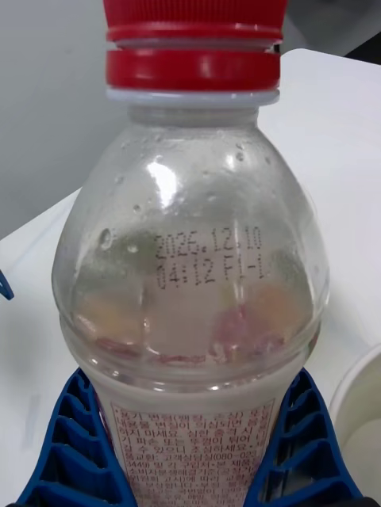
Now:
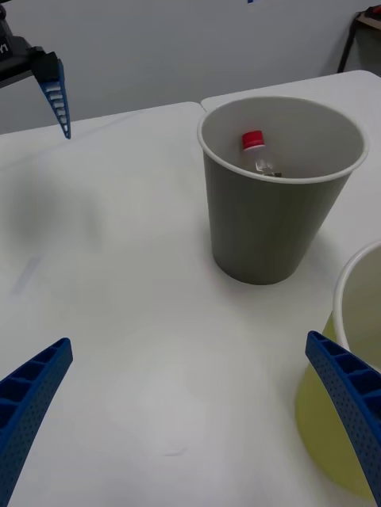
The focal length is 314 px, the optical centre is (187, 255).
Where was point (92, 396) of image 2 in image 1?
out of view
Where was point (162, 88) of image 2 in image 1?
[112, 129]
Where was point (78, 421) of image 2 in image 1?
out of view
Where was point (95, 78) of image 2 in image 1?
[46, 147]
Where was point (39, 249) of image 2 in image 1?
[38, 384]
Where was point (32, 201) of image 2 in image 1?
[18, 329]
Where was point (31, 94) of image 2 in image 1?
out of view
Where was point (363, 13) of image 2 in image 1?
out of view
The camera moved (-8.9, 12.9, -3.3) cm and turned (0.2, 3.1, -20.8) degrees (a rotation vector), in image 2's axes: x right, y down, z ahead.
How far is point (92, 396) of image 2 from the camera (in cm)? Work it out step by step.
Same point in image 1: out of view, so can't triangulate
Estimated depth ≈ 39.8 cm
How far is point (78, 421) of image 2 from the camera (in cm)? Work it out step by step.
Same point in image 1: out of view, so can't triangulate
Estimated depth ≈ 37.8 cm
